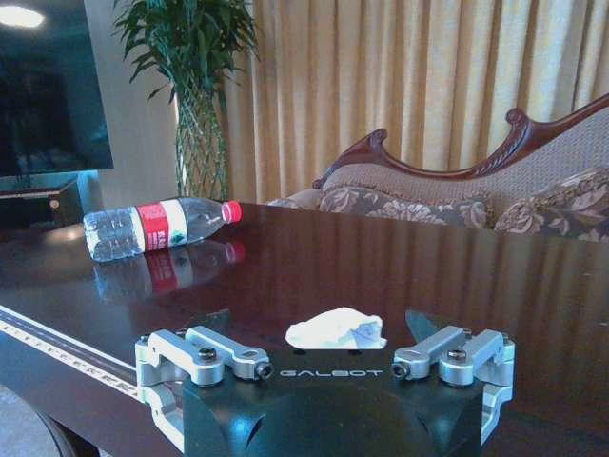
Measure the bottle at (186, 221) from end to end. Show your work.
True size ≈ 20.5 cm
Endpoints: (86, 239), (241, 212)
Apparent size = √((241 - 86)² + (239 - 212)²) = 157 px
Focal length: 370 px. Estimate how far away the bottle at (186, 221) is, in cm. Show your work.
Distance from the camera = focal length × true size / apparent size = 370 × 20.5 / 157 = 48.3 cm
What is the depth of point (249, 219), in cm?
64.0
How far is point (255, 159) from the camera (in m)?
2.715
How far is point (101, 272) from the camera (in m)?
0.445
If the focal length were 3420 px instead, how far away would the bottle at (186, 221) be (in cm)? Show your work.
Distance from the camera = focal length × true size / apparent size = 3420 × 20.5 / 157 = 446.6 cm
